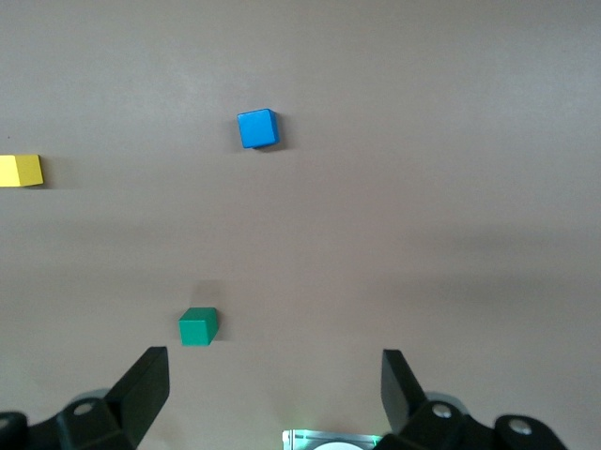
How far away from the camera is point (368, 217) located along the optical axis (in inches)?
23.06

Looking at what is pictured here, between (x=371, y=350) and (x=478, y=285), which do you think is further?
(x=371, y=350)

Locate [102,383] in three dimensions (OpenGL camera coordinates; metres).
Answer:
(-0.392, -0.309, -0.706)

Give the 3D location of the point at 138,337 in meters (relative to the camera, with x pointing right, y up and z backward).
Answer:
(-0.307, -0.207, -0.674)

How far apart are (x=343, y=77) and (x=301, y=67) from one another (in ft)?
0.210

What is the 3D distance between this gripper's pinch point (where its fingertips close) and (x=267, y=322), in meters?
0.495

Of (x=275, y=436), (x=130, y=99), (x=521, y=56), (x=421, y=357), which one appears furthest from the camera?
(x=275, y=436)

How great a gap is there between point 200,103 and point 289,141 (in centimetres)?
15.2

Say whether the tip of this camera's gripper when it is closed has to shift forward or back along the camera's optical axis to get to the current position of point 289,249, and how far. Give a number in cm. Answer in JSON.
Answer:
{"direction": "forward", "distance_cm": 44.6}

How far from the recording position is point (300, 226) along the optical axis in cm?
59.9

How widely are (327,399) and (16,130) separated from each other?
0.717 m

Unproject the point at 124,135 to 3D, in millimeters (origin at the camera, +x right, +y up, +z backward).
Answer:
(-292, 149, -590)

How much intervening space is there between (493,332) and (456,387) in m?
0.122

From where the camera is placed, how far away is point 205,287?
0.639 metres

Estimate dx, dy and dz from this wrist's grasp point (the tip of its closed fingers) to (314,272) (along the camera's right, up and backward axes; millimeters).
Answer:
(30, -18, -452)

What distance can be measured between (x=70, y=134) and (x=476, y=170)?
65.6 cm

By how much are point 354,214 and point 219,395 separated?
431mm

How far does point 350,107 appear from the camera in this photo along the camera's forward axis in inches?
21.67

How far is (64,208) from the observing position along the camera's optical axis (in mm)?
628

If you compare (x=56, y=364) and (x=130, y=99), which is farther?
(x=56, y=364)

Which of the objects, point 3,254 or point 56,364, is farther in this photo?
point 56,364

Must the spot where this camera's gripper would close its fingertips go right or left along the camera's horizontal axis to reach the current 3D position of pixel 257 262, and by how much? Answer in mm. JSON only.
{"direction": "left", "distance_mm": 66}

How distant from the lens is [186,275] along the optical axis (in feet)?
2.089

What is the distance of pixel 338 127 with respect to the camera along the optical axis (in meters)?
0.559

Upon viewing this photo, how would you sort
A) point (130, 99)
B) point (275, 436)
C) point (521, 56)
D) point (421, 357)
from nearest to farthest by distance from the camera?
point (521, 56) → point (130, 99) → point (421, 357) → point (275, 436)

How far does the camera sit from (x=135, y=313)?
66.3 cm

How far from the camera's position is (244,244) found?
615mm
